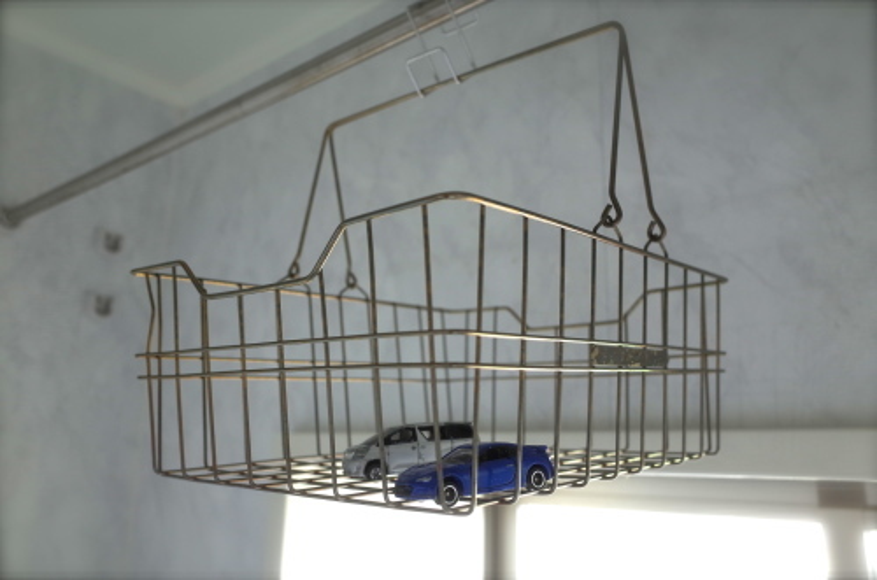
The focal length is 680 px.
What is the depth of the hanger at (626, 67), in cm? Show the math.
Edges: (622, 25), (613, 228)
Physical span ≈ 11.7 cm
Span in the image = √((622 − 613)² + (228 − 25)²) = 203 px
Depth = focal length × physical span / span in the image = 680 × 11.7 / 203 = 39.2 cm
